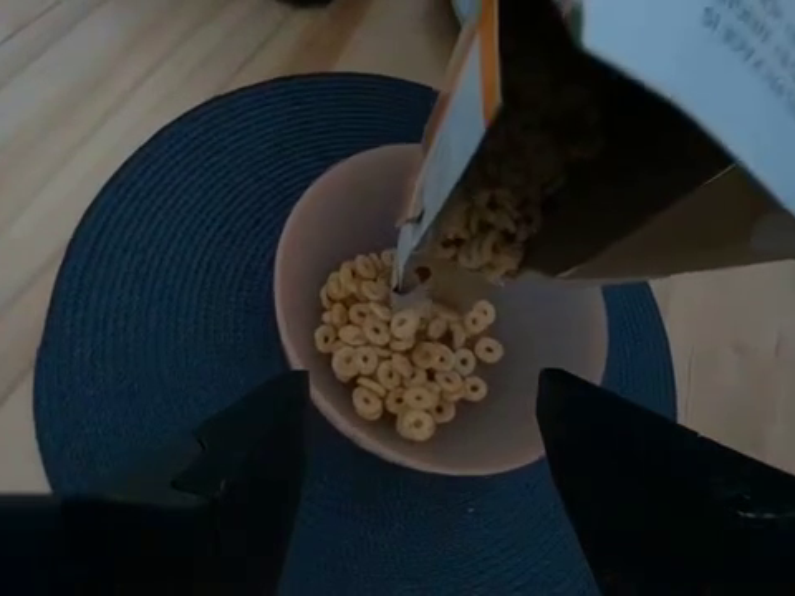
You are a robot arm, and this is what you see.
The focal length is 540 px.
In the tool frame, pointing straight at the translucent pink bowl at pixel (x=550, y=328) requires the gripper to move down.
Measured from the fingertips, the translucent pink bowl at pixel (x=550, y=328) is 206 mm away.
